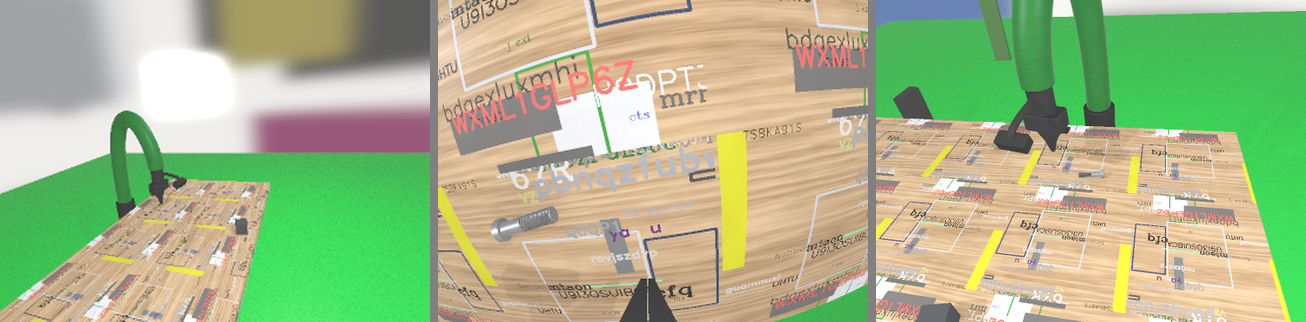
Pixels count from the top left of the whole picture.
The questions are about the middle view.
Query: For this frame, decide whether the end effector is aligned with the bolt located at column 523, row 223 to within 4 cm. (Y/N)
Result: N
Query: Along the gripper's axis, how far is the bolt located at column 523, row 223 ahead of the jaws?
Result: 3.5 cm
